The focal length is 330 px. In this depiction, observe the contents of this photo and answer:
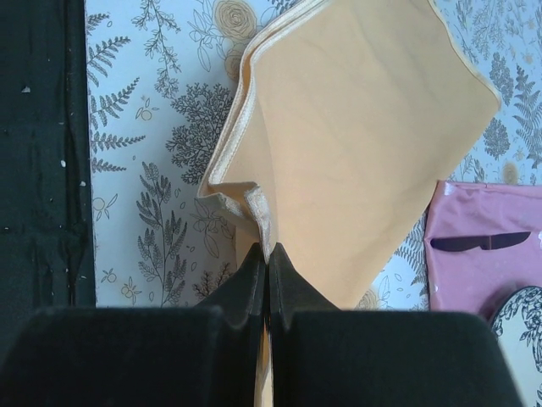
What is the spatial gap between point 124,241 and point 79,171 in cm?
5.6

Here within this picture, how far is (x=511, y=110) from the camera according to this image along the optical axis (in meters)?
0.473

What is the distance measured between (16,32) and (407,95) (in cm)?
35.4

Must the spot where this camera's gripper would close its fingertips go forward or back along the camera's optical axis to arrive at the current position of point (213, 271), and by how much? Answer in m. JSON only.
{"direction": "forward", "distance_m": 0.115}

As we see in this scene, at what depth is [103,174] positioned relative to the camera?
9.10 inches

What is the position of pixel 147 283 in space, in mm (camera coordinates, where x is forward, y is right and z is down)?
(242, -90, 56)

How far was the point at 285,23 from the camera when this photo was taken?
300 millimetres

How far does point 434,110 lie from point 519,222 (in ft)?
0.705

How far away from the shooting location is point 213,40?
27.2cm

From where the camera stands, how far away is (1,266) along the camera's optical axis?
204 mm

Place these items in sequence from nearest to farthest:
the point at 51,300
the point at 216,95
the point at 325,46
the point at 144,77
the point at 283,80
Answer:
the point at 51,300
the point at 144,77
the point at 216,95
the point at 283,80
the point at 325,46

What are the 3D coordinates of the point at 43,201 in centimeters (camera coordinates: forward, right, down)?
(21.5, -14.9, -0.4)

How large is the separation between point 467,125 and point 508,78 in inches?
5.72

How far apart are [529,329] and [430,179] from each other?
10.90 inches

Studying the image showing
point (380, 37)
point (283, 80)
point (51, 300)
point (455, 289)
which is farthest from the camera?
point (455, 289)

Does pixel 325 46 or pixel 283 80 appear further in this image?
pixel 325 46

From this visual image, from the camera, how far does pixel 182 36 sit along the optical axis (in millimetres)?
260

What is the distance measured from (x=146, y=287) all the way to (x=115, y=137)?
110 millimetres

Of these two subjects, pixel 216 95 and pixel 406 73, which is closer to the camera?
pixel 216 95

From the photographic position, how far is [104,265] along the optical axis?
0.229 m

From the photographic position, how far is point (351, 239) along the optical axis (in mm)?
323

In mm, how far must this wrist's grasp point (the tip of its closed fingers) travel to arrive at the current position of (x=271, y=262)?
35

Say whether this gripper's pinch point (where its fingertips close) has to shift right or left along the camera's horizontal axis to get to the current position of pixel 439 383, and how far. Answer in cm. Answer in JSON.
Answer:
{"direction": "right", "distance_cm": 1.6}

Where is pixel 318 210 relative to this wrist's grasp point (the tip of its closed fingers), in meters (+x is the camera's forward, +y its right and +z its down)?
(0.156, 0.045, -0.016)

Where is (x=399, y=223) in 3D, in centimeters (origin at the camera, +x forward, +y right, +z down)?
(35.2, 13.6, 1.7)

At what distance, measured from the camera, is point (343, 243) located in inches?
12.50

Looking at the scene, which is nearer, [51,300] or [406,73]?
[51,300]
